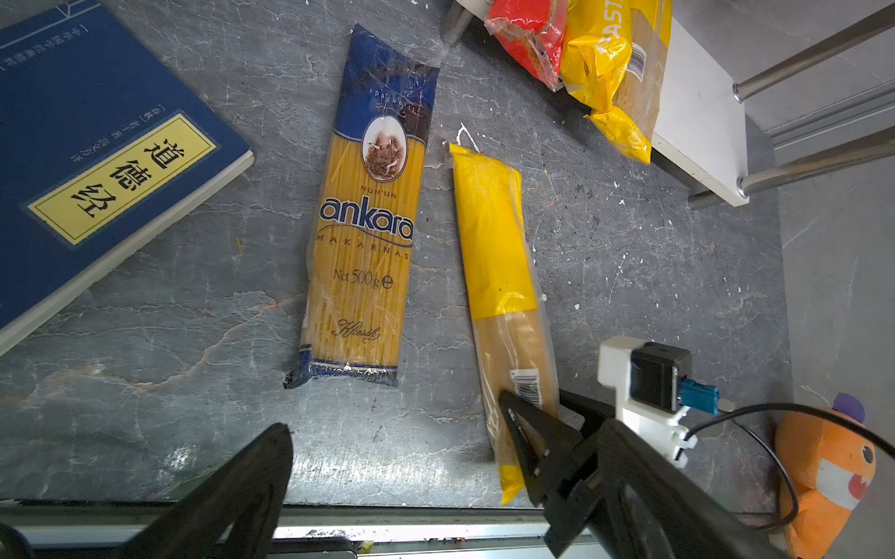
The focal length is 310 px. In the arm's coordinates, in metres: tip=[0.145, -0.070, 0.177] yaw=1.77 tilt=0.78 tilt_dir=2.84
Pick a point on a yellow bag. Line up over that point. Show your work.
Yellow bag: pixel (616, 31)
Where the gripper would land: (355, 381)
Error right in the picture ≈ 0.182 m
Error up in the picture ≈ 0.261 m
Picture right, in the arm's axes = (cos(yaw), sin(yaw)) = (cos(1.77), sin(1.77)) = (-0.198, 0.980)
Picture up, in the arm's axes = (-sin(yaw), cos(yaw)) = (-0.980, -0.198)
Move = error right × picture right + error up × picture up = 0.182 × (-0.198, 0.980) + 0.261 × (-0.980, -0.198) = (-0.292, 0.127) m
Target = tip + move = (0.145, -0.070) + (-0.292, 0.127) = (-0.147, 0.057) m
Distance to move = √((-0.292)² + 0.127²) = 0.318 m
Lined up before the move (within 0.02 m)? 0.318 ≥ 0.02, so no
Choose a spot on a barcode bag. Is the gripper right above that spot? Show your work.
Barcode bag: pixel (511, 329)
Where the gripper would land: (355, 381)
Error right in the picture ≈ 0.136 m
Error up in the picture ≈ 0.034 m
Picture right, in the arm's axes = (cos(yaw), sin(yaw)) = (cos(1.77), sin(1.77)) = (-0.198, 0.980)
Picture up, in the arm's axes = (-sin(yaw), cos(yaw)) = (-0.980, -0.198)
Move = error right × picture right + error up × picture up = 0.136 × (-0.198, 0.980) + 0.034 × (-0.980, -0.198) = (-0.060, 0.127) m
Target = tip + move = (0.145, -0.070) + (-0.060, 0.127) = (0.085, 0.057) m
Distance to move = √((-0.060)² + 0.127²) = 0.140 m
Lined up (within 0.02 m)? 0.140 ≥ 0.02, so no
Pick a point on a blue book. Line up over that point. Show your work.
Blue book: pixel (119, 152)
Where the gripper would land: (355, 381)
Error right in the picture ≈ -0.147 m
Error up in the picture ≈ 0.133 m
Picture right, in the arm's axes = (cos(yaw), sin(yaw)) = (cos(1.77), sin(1.77)) = (-0.198, 0.980)
Picture up, in the arm's axes = (-sin(yaw), cos(yaw)) = (-0.980, -0.198)
Move = error right × picture right + error up × picture up = -0.147 × (-0.198, 0.980) + 0.133 × (-0.980, -0.198) = (-0.101, -0.170) m
Target = tip + move = (0.145, -0.070) + (-0.101, -0.170) = (0.044, -0.240) m
Distance to move = √((-0.101)² + (-0.170)²) = 0.198 m
Lined up before the move (within 0.02 m)? 0.198 ≥ 0.02, so no
